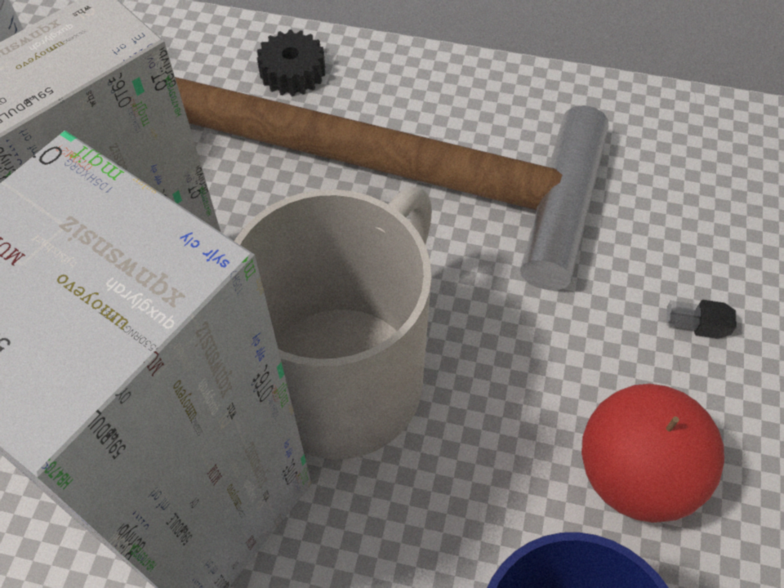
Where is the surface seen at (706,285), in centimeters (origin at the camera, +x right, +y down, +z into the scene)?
(16.8, -0.5, 45.7)

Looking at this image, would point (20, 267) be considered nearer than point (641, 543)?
Yes

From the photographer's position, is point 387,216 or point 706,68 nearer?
point 387,216

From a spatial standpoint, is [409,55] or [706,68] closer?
[409,55]

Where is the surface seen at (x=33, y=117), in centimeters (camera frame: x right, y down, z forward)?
(-12.0, -5.9, 28.7)

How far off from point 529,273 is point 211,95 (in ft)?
0.683

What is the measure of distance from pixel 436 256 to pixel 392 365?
0.137 m

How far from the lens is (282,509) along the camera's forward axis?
38.3 centimetres

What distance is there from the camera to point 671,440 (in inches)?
13.94

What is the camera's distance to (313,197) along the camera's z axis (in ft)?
1.182

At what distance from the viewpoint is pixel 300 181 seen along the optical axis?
0.492 meters

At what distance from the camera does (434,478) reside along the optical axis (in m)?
0.403

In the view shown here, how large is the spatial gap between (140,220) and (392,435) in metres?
0.204

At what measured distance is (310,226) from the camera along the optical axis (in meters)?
0.378

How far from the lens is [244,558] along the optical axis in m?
0.373

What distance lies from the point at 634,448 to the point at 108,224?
0.231 m

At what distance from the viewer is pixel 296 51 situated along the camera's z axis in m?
0.526
